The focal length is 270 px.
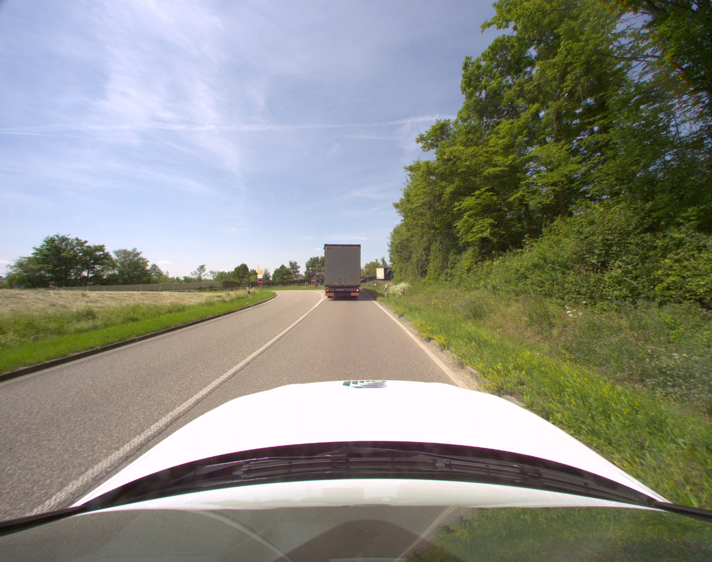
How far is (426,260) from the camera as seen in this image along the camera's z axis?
2294cm

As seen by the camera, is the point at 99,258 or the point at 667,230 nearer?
the point at 667,230

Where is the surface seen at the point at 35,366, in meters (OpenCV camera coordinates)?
(-6.00, 1.59, 4.91)

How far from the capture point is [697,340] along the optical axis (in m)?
3.65

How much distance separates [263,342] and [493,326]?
6421 mm

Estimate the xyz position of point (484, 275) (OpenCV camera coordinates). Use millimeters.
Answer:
(5353, -185, 11547)

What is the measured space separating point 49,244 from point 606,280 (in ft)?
223

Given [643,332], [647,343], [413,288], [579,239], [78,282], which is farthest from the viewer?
[78,282]

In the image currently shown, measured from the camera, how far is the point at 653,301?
501 centimetres

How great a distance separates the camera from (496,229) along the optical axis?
16.1 m

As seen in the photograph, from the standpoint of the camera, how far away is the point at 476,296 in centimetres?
1089

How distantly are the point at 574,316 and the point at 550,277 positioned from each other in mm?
2492

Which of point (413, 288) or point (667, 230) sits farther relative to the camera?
point (413, 288)

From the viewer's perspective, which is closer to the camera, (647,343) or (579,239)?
(647,343)

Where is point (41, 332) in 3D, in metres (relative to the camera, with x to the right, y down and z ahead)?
(-8.93, 1.47, 7.45)

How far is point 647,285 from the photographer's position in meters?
5.12

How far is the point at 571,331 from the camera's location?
5630 mm

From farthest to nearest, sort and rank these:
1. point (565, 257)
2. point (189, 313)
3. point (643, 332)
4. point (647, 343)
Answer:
point (189, 313)
point (565, 257)
point (643, 332)
point (647, 343)

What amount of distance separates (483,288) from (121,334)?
1211 centimetres

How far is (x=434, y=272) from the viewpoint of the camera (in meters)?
19.3

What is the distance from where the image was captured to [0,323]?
22.6 feet

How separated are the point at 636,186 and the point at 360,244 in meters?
14.0

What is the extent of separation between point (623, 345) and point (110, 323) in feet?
42.6
